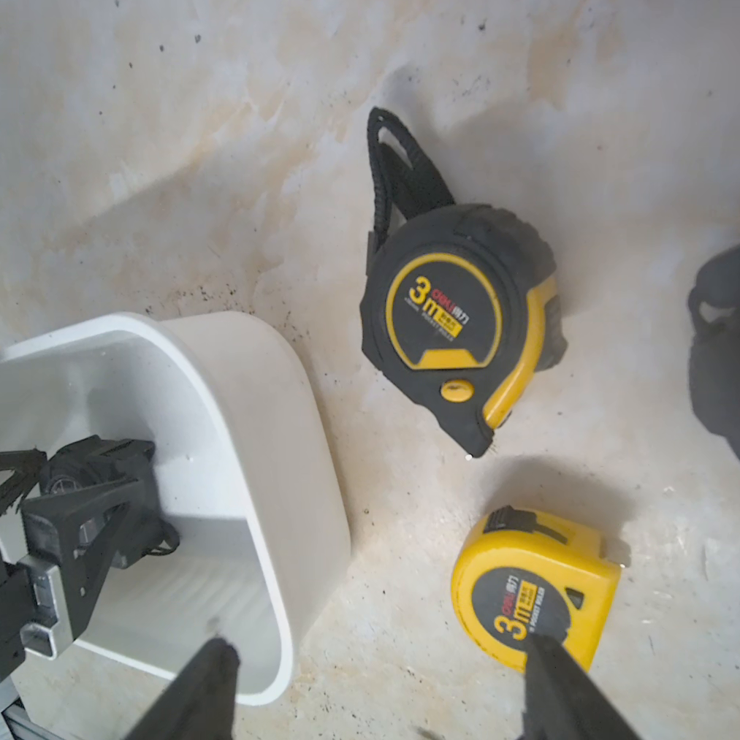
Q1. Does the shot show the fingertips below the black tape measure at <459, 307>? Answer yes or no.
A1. yes

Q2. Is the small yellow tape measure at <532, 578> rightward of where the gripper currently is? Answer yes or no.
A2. yes

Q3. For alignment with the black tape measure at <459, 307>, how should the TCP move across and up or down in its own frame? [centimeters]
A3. right: 2.2 cm; up: 3.6 cm

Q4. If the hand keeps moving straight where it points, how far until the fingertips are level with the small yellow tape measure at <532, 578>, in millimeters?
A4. 63 mm

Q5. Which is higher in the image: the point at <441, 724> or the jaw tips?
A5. the jaw tips

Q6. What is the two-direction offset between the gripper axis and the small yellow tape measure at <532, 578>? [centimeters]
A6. right: 5.1 cm; down: 5.2 cm

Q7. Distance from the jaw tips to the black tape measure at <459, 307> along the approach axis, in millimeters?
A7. 79 mm

